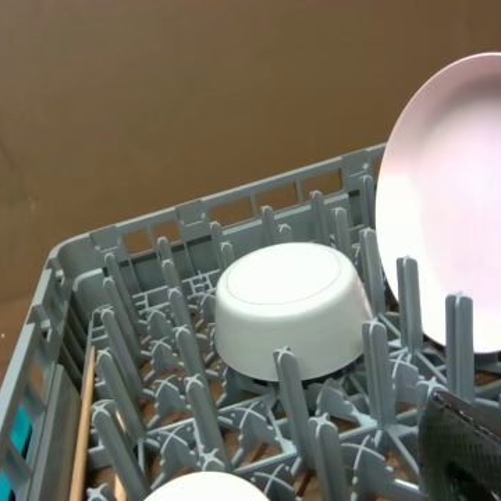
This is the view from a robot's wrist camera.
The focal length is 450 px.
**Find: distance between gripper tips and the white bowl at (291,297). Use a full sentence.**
From the fingertips, the distance to the white bowl at (291,297) comes to 19.9 cm.

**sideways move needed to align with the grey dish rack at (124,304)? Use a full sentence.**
The lateral offset of the grey dish rack from the gripper fingertips is 8.1 cm left.

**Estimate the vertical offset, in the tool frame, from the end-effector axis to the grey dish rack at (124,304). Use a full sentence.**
The gripper's vertical error to the grey dish rack at (124,304), expressed in its own frame, is 17.2 cm down.

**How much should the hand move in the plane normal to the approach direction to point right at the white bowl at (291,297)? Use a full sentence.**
The in-plane displacement from the gripper axis to the white bowl at (291,297) amounts to 5.5 cm right and 7.5 cm down.

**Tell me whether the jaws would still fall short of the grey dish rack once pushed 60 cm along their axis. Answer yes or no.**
No

